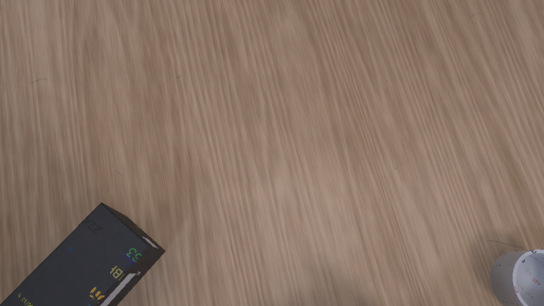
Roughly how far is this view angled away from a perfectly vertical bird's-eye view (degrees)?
20°

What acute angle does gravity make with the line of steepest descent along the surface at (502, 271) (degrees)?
2°

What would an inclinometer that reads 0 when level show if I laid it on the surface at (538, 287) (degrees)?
0°

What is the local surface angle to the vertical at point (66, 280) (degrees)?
90°

